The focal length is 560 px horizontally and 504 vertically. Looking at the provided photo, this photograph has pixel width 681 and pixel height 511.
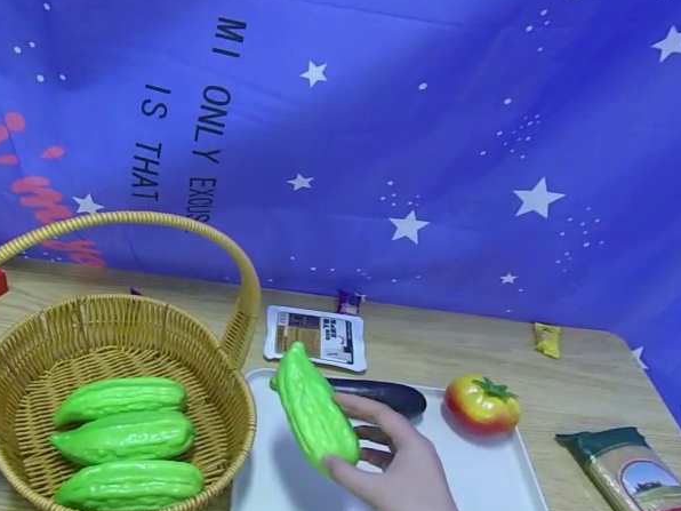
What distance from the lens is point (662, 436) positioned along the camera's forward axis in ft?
2.30

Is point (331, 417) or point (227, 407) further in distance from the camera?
point (227, 407)

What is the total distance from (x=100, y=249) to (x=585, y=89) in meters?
0.54

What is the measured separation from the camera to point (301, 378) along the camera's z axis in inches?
17.81

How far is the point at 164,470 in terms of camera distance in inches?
17.28

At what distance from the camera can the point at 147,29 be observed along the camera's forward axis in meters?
0.50

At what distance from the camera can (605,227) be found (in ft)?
2.33

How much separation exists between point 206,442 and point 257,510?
9.2 centimetres

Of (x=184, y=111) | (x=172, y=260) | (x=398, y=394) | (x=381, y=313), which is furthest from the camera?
(x=381, y=313)

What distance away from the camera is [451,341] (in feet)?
2.44

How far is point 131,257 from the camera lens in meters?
0.68

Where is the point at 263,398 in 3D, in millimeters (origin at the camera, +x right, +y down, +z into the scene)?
(-79, 168, 576)

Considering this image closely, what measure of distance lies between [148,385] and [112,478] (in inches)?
4.31

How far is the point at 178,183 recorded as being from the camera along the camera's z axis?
0.56m

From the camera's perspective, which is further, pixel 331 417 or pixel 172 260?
pixel 172 260

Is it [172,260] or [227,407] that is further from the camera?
[172,260]

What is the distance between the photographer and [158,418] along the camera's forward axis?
47.7 centimetres

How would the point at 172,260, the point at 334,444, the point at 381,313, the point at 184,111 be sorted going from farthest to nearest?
the point at 381,313, the point at 172,260, the point at 184,111, the point at 334,444

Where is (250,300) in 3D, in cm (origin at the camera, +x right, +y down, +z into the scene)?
(-7.5, 4.2, 46.9)

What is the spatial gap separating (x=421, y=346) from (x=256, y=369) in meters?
0.23

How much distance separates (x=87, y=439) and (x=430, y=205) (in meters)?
0.45

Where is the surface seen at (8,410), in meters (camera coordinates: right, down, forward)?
(-0.311, 0.160, 0.472)

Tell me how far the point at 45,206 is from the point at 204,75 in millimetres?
235
